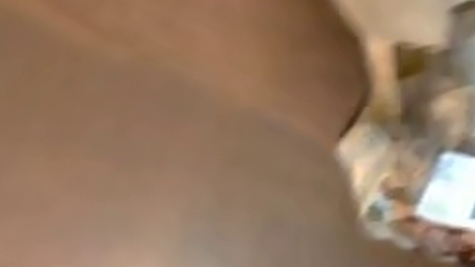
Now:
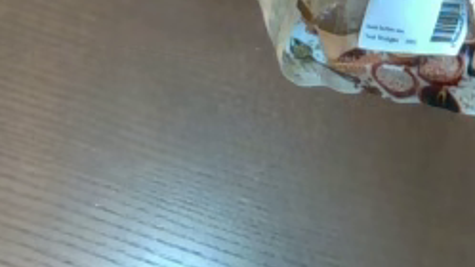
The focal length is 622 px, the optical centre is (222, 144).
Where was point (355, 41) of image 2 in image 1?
[414, 210]
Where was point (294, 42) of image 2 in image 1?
[372, 205]
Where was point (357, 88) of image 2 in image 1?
[412, 245]
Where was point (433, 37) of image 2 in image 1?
[471, 215]
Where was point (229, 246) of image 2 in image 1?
out of view
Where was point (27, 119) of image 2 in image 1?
[157, 224]
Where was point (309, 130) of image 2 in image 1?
out of view
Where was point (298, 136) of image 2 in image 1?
out of view
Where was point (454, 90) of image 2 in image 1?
out of view
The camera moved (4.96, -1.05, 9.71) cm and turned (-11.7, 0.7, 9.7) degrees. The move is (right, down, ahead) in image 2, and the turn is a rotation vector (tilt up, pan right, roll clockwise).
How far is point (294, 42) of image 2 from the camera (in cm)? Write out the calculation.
In image 1: (372, 205)
Lens distortion: small
Without the rotation = (372, 205) rotated by (11.7, -0.7, -9.7) degrees = (362, 52)
Parallax in x = 362 - 294 = 68 px
Pixels from centre = 362 - 222 = 140 px
Depth = (focal length · move right - pixels from centre · move ahead) / parallax = (622 · 4.96 - 140 · 9.71) / 68 = (3085.12 - 1359.4) / 68 = 1725.72 / 68 = 25.4 cm
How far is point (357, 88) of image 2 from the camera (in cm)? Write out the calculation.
In image 1: (412, 245)
Lens distortion: small
Without the rotation = (412, 245) rotated by (11.7, -0.7, -9.7) degrees = (406, 85)
Parallax in x = 406 - 357 = 49 px
Pixels from centre = 406 - 222 = 184 px
Depth = (focal length · move right - pixels from centre · move ahead) / parallax = (622 · 4.96 - 184 · 9.71) / 49 = (3085.12 - 1786.64) / 49 = 1298.48 / 49 = 26.5 cm
